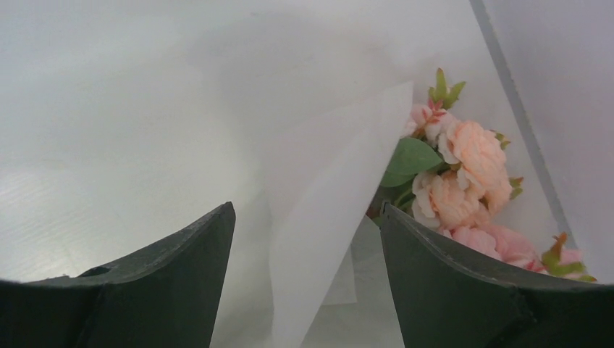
Work out how far the spot at (x=408, y=269) is from the camera's viewpoint. Answer in millimeters. Answer in JSON.
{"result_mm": 107}

How far is the spot at (x=520, y=130) from me, looking through this camera (millimeters)? Answer in JSON.
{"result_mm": 389}

Tell me the distance between the spot at (x=261, y=93) and the spot at (x=334, y=303). Answer in millimeters. Answer in JSON.
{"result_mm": 227}

How distant is the spot at (x=192, y=154) from the spot at (x=552, y=32) (millimeters)? Answer in JSON.
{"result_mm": 404}

Any idea how far the spot at (x=408, y=269) is from the spot at (x=520, y=130) (millimeters)? Answer in JSON.
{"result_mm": 375}

What's the depth of the spot at (x=261, y=93) in this frame (millimeters)? Answer in JSON.
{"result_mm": 313}

